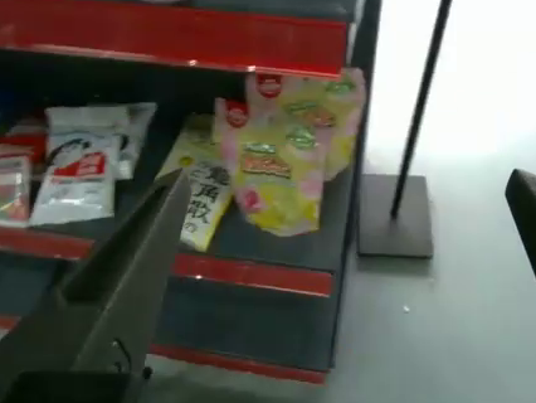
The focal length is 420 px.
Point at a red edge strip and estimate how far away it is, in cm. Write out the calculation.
Pixel: (18, 20)
Edges: (125, 60), (131, 2)
Span in pixels = √((131 - 125)² + (60 - 2)²) = 58 px
Real span ≈ 4.2 cm
Depth = focal length · real span / span in pixels = 420 · 4.2 / 58 = 30.4 cm
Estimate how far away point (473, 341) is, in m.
1.106
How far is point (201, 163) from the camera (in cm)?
71.6
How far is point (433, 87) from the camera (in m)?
1.603
